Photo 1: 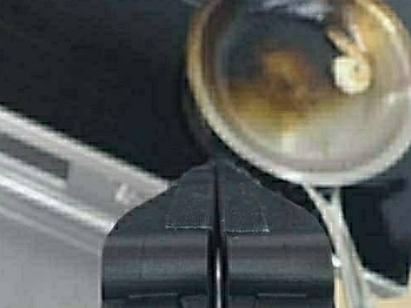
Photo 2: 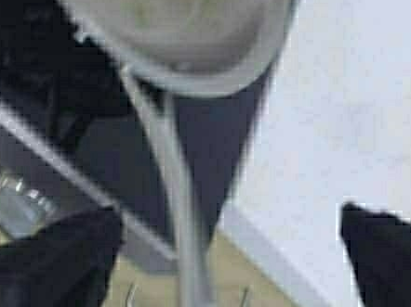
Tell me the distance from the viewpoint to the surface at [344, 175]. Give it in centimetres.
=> Approx. 53.2 centimeters
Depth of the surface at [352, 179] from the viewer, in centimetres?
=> Approx. 54.4 centimeters
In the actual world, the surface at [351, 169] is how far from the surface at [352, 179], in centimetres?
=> Approx. 0.9 centimeters
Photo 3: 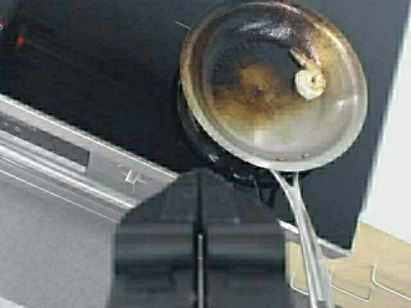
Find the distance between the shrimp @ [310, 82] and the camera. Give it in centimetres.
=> Approx. 48.8 centimeters
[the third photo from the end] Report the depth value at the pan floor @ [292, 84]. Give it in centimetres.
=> Approx. 49.2 centimeters
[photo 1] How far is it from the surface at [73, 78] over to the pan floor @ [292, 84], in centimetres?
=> Approx. 18.8 centimeters
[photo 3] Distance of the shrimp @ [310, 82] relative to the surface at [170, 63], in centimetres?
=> Approx. 16.1 centimeters
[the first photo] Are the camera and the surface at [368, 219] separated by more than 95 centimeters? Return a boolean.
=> False
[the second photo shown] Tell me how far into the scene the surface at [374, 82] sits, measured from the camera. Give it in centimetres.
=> Approx. 59.8 centimeters
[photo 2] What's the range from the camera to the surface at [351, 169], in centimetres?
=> Approx. 54.4 centimeters
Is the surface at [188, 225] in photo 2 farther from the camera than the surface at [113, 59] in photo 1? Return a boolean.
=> False
